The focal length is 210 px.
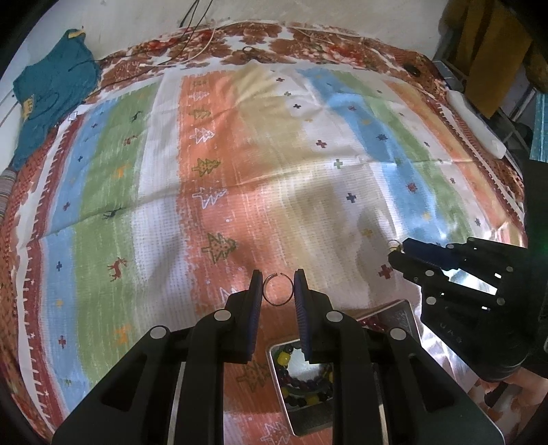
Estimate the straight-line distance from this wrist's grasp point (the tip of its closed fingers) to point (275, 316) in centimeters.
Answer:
10.5

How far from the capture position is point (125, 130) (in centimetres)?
30.2

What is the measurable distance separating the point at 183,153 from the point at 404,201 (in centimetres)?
36.6

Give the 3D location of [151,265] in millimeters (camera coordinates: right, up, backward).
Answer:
(-147, -47, -211)

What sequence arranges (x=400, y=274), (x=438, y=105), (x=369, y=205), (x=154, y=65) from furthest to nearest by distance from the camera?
(x=438, y=105), (x=154, y=65), (x=369, y=205), (x=400, y=274)

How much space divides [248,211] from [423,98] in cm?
84.1

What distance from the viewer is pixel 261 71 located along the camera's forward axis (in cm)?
41.9

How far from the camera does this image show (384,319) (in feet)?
0.562

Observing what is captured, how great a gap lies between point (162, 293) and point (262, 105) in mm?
366

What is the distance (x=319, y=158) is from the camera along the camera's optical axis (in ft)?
0.988

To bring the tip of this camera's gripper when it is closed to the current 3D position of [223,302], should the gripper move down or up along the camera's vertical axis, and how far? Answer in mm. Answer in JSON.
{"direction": "down", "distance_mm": 45}

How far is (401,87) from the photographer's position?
56.1cm

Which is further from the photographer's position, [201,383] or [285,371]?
[285,371]

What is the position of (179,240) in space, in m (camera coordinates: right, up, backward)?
(-0.116, -0.017, -0.231)

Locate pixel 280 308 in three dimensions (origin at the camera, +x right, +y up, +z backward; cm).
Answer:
(0.3, -9.1, -21.8)

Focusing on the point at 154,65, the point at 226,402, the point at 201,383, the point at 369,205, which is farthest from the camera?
the point at 154,65

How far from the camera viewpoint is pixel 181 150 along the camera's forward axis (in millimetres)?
294

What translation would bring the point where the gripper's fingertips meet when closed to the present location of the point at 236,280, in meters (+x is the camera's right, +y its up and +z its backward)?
(-0.045, -0.026, -0.092)

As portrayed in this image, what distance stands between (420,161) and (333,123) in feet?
0.687

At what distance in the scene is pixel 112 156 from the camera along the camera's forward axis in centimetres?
27.2

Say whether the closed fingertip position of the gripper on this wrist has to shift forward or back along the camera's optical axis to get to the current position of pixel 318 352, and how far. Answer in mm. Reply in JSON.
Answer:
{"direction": "back", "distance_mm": 66}

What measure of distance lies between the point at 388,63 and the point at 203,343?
1052 mm

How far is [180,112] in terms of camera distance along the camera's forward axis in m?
0.332

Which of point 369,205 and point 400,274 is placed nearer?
point 400,274

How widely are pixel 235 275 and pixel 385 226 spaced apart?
0.707 ft

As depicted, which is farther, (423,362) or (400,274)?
(400,274)

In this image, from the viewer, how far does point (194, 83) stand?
38.6 centimetres
